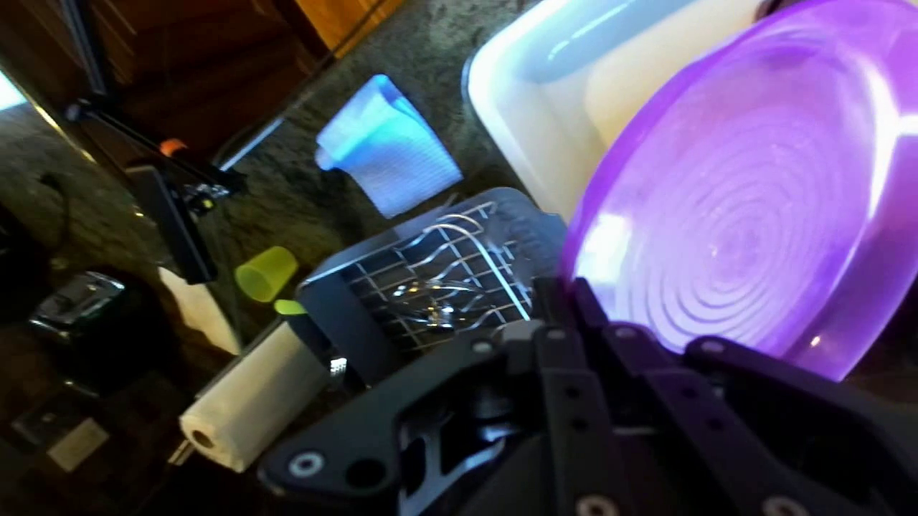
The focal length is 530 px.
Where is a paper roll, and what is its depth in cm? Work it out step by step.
Location: (251, 398)
Edge pixels: (225, 370), (285, 428)
Size in the image = √((285 − 225)² + (428 − 370)²) = 83 px
True size ≈ 14.3 cm
Distance from the camera = focal length × true size ÷ size in the image = 530 × 14.3 ÷ 83 = 91.3 cm
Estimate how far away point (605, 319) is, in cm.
14.0
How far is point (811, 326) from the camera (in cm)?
24.0
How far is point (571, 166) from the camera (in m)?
0.79
